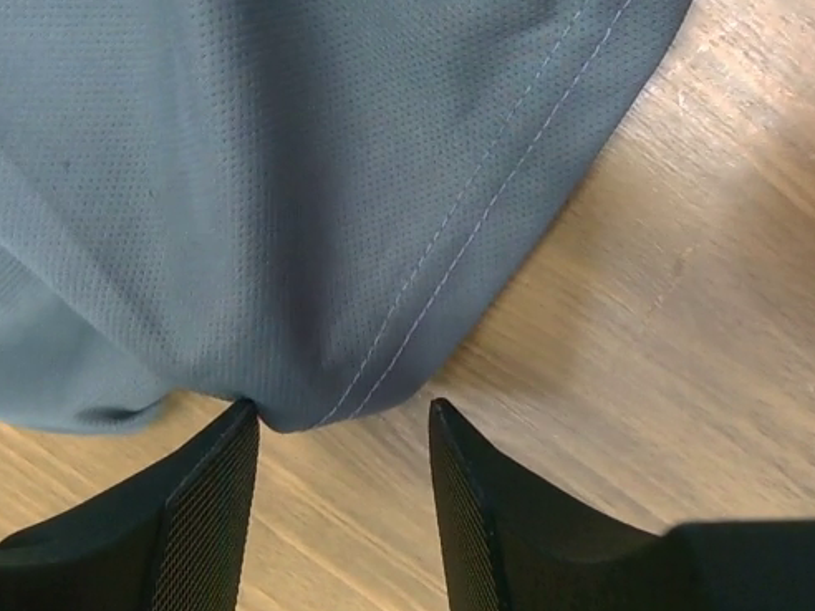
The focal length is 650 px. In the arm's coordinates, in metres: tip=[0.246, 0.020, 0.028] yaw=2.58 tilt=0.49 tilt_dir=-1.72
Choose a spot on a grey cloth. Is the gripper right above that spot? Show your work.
Grey cloth: at (231, 163)
Going straight down, the gripper lands at: (343, 404)
Offset right in the image: about -0.016 m
Offset up in the image: about 0.058 m
Image right, in the arm's axes = (cos(yaw), sin(yaw)) = (cos(2.58), sin(2.58)) = (-0.846, 0.533)
Image up, in the arm's axes = (-sin(yaw), cos(yaw)) = (-0.533, -0.846)
Move = offset right * image right + offset up * image up = -0.016 * (-0.846, 0.533) + 0.058 * (-0.533, -0.846) = (-0.017, -0.058) m
Target = tip + move = (0.246, 0.020) + (-0.017, -0.058) = (0.229, -0.038) m
Length of the move = sqrt((-0.017)^2 + (-0.058)^2) = 0.060 m
Lined up (within 0.02 m)? 0.060 >= 0.02, so no
